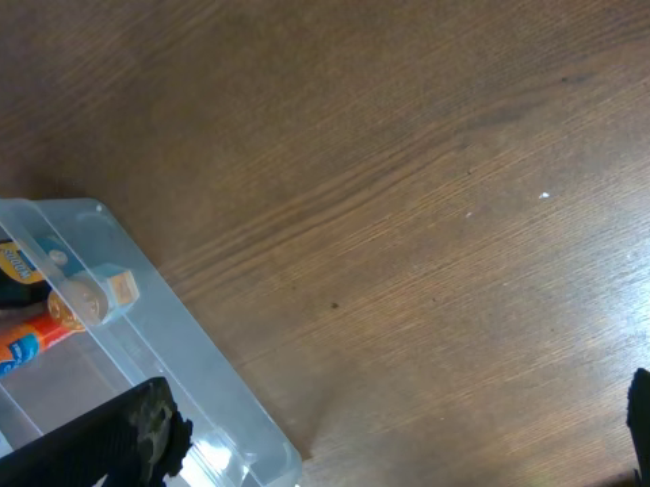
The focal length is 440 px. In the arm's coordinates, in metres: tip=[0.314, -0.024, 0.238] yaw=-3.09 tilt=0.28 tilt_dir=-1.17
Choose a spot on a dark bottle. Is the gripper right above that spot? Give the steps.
Dark bottle: pixel (2, 283)
Where the gripper would land: (417, 233)
Error right in the picture ≈ -0.288 m
Error up in the picture ≈ -0.030 m
Picture right, in the arm's axes = (cos(yaw), sin(yaw)) = (cos(-3.09), sin(-3.09)) = (-0.999, -0.052)
Picture up, in the arm's axes = (-sin(yaw), cos(yaw)) = (0.052, -0.999)
Move = error right × picture right + error up × picture up = -0.288 × (-0.999, -0.052) + (-0.030) × (0.052, -0.999) = (0.286, 0.045) m
Target = tip + move = (0.314, -0.024) + (0.286, 0.045) = (0.600, 0.021) m
Length of the move = √(0.286² + 0.045²) = 0.290 m
Lined up (within 0.02 m)? 0.290 ≥ 0.02, so no
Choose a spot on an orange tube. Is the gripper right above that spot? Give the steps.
Orange tube: pixel (2, 353)
Where the gripper would land: (417, 233)
Error right in the picture ≈ -0.272 m
Error up in the picture ≈ -0.072 m
Picture right, in the arm's axes = (cos(yaw), sin(yaw)) = (cos(-3.09), sin(-3.09)) = (-0.999, -0.052)
Picture up, in the arm's axes = (-sin(yaw), cos(yaw)) = (0.052, -0.999)
Move = error right × picture right + error up × picture up = -0.272 × (-0.999, -0.052) + (-0.072) × (0.052, -0.999) = (0.268, 0.086) m
Target = tip + move = (0.314, -0.024) + (0.268, 0.086) = (0.582, 0.062) m
Length of the move = √(0.268² + 0.086²) = 0.281 m
Lined up (within 0.02 m)? 0.281 ≥ 0.02, so no
